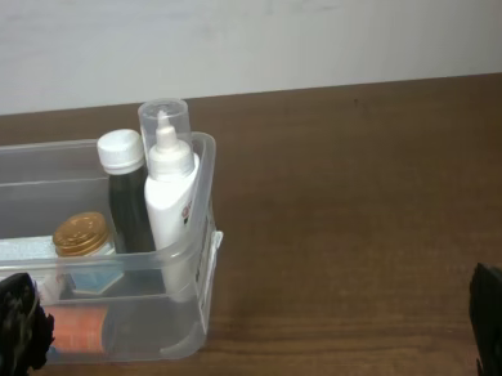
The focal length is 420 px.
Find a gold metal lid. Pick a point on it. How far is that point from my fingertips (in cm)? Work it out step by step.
Where the fingertips would meet: pixel (236, 296), depth ≈ 9.5 cm
Gold metal lid: pixel (79, 238), depth ≈ 29.8 cm
Ahead = object depth - fingertip depth = 29.8 - 9.5 = 20.3 cm
Right of the fingertips ≈ -11.3 cm
Down from the fingertips ≈ 3.4 cm
Total distance = sqrt(ahead^2 + right^2 + down^2) = sqrt(20.3^2 + (-11.3)^2 + 3.4^2) = 23.5 cm
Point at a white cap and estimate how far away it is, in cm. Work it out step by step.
Position in the image: (119, 143)
Edge pixels: (117, 130), (123, 173)
Apparent size = sqrt((123 - 117)^2 + (173 - 130)^2) = 43 px
True size ≈ 3.1 cm
Distance = focal length * true size / apparent size = 420 * 3.1 / 43 = 30.3 cm
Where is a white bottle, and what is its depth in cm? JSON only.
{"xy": [173, 159], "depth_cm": 26.1}
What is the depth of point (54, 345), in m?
0.267
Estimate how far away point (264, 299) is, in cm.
30.1
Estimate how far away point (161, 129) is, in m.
0.256
